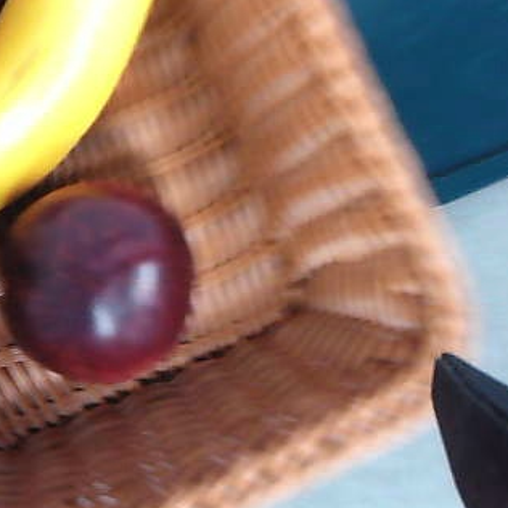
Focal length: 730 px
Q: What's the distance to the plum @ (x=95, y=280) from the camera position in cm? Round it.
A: Approximately 20 centimetres.
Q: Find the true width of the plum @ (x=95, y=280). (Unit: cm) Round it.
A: Approximately 5 centimetres.
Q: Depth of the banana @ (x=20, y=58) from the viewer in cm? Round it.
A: Approximately 22 centimetres.
